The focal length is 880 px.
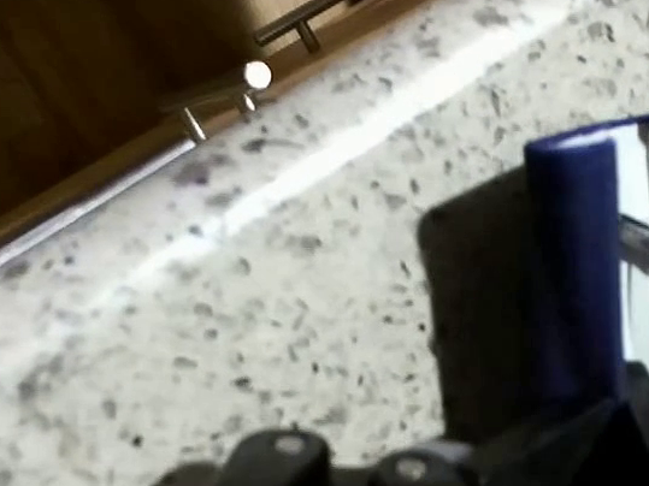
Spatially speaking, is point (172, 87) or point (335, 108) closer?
point (335, 108)

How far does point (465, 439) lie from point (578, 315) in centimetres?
5.2

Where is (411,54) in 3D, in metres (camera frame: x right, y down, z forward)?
(0.018, -0.039, 0.185)

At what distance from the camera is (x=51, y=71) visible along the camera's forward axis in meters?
1.126

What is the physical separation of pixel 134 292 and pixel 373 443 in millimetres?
58

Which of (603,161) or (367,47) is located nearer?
(603,161)

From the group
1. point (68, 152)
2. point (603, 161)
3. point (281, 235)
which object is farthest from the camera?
point (68, 152)

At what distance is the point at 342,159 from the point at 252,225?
0.073ft

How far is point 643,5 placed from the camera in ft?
0.647

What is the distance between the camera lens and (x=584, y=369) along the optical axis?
0.500 feet

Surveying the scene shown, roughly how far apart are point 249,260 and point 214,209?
11mm

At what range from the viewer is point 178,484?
17.2 cm

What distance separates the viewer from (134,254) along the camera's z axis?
0.551ft

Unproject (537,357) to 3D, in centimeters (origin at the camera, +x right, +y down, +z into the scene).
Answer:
(4.2, 2.3, 17.1)

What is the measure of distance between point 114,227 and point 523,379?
0.305 ft

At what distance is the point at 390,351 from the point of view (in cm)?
18.3

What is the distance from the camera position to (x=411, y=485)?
115 mm

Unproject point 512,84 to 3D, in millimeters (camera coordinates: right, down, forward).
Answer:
(40, -34, 188)

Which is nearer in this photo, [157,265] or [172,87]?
[157,265]

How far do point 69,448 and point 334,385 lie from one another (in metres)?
0.051

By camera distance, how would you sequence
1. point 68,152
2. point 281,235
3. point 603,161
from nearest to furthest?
point 603,161 → point 281,235 → point 68,152

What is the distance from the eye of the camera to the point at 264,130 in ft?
0.587

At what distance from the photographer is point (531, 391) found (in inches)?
7.51
